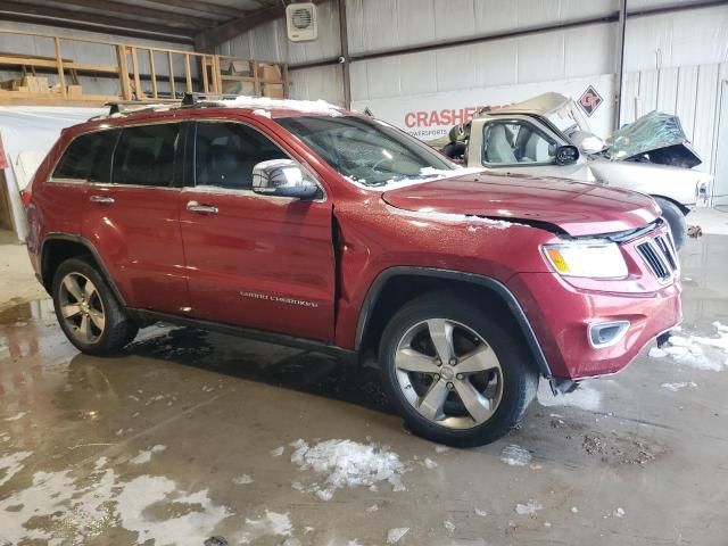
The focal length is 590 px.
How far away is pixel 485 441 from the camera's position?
2943mm

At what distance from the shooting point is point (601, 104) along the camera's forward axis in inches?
465

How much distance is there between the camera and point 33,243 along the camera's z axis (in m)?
4.62

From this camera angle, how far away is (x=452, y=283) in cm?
292

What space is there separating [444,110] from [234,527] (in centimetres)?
1246

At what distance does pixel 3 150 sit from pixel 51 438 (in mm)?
8520

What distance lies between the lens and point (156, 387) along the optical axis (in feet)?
13.0

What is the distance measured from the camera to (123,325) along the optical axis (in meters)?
4.37

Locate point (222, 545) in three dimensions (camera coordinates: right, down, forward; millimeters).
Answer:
(-573, 1102, 2377)

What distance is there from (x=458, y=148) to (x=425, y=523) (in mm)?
6071

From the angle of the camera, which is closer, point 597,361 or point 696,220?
point 597,361

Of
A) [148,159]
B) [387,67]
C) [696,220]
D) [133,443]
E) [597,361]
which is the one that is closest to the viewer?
[597,361]

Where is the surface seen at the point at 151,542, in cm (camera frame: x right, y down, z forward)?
(-87, 111, 242)

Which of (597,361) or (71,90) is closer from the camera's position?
(597,361)

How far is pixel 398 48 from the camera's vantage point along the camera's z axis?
14.2 m

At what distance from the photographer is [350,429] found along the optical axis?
10.7ft

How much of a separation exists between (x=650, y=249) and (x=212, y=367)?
9.74 feet

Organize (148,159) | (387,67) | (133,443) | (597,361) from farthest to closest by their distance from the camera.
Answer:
(387,67)
(148,159)
(133,443)
(597,361)

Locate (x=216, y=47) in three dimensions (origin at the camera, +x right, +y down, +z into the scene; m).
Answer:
(-4.36, -6.69, 17.41)

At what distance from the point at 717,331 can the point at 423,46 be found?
11.0 m

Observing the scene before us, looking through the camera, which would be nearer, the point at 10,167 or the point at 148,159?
the point at 148,159

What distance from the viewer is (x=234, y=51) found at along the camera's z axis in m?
17.2

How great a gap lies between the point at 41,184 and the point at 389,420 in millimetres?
3241
